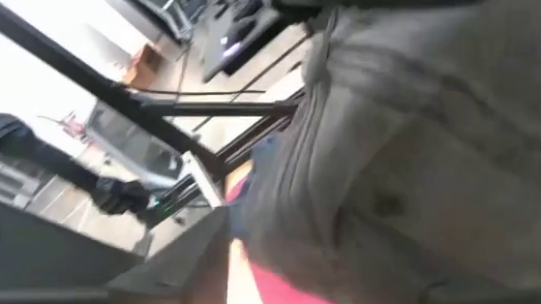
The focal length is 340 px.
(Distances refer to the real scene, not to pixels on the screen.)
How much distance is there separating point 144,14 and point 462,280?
5.34 meters

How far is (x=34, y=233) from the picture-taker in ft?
6.58

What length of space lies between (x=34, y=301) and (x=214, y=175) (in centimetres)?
70.2

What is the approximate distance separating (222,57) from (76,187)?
1.725 ft

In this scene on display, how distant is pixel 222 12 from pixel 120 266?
194.6 centimetres

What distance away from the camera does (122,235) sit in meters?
3.18

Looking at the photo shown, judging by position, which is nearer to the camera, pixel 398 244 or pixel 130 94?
pixel 398 244

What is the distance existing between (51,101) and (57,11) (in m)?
1.44

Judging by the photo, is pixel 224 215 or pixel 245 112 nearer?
pixel 224 215

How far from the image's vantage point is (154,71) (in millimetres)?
4990

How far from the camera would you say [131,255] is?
253.3 centimetres

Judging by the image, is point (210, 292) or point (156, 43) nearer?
point (210, 292)

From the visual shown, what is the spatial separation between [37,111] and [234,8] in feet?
13.06

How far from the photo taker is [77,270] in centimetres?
198.8

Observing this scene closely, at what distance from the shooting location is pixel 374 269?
0.08 metres

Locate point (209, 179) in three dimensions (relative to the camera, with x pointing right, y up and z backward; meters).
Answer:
(-0.130, -0.058, -0.704)

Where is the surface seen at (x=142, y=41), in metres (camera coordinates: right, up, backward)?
(-1.894, 1.620, -4.904)

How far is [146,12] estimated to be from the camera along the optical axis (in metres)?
4.65

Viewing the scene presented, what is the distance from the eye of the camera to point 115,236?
330.0 cm

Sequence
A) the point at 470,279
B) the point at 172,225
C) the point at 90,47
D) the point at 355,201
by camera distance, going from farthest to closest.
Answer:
the point at 90,47 > the point at 172,225 > the point at 355,201 > the point at 470,279

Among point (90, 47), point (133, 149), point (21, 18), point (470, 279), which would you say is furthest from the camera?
point (90, 47)

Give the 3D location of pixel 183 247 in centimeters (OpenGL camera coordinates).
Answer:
(-1.9, -2.1, -7.2)

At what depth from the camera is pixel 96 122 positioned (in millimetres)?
1855
